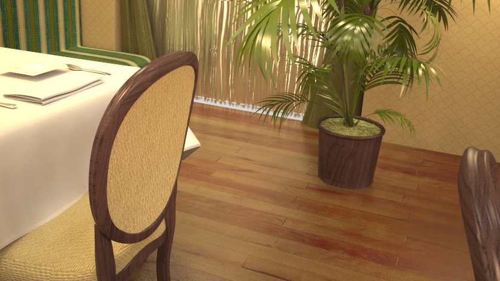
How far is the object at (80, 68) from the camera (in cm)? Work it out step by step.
Edge pixels: (66, 65), (109, 75)
Actual span ≈ 15.0 cm
Span in the image = √((109 − 66)² + (75 − 65)²) = 44 px
Focal length ≈ 530 px
Depth = focal length × actual span ÷ span in the image = 530 × 15.0 ÷ 44 = 180.7 cm
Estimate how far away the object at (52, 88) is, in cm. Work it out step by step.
Edge pixels: (4, 97), (101, 75)
Actual span ≈ 29.3 cm
Span in the image = √((101 − 4)² + (97 − 75)²) = 99 px
Depth = focal length × actual span ÷ span in the image = 530 × 29.3 ÷ 99 = 156.9 cm
